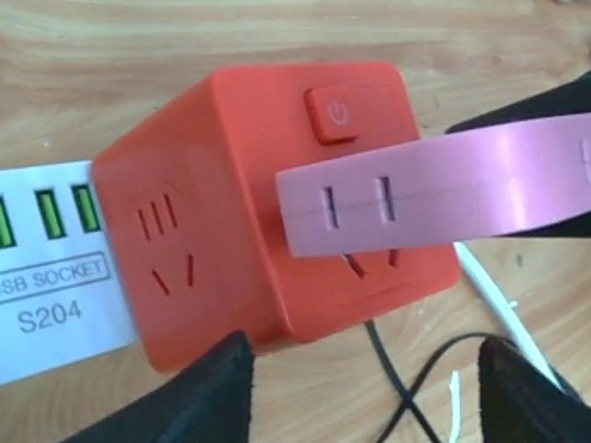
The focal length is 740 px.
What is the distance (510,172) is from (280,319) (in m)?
0.056

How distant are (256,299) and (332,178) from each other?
34 mm

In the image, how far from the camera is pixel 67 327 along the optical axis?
179 mm

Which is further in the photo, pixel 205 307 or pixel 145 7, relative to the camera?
pixel 145 7

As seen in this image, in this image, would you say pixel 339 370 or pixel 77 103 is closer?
pixel 77 103

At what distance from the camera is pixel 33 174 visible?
0.185 metres

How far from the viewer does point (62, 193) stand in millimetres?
188

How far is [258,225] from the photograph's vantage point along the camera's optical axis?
0.146 meters

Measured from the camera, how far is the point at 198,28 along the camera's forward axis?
276 millimetres

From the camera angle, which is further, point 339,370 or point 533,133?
point 339,370

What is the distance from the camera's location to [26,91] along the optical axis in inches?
8.95

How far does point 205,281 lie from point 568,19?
0.397m

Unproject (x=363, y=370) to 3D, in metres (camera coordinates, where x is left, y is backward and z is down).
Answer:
(-0.026, -0.275, 0.056)

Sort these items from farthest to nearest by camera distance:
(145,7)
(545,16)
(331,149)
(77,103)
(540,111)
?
(545,16)
(145,7)
(77,103)
(331,149)
(540,111)

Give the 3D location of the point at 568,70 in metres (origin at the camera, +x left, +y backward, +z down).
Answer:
(-0.172, -0.452, -0.095)

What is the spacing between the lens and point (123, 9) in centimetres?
25.8

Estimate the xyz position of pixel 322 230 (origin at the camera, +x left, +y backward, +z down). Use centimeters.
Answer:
(-0.5, -13.2, 0.2)

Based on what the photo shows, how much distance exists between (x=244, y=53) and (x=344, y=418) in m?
0.142

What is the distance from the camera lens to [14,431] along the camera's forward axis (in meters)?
0.196

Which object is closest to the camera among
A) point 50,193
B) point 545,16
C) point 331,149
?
point 331,149

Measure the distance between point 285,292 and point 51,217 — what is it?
0.071 meters

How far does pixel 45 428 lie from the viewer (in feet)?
0.660

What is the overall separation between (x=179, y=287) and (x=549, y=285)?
25.6cm
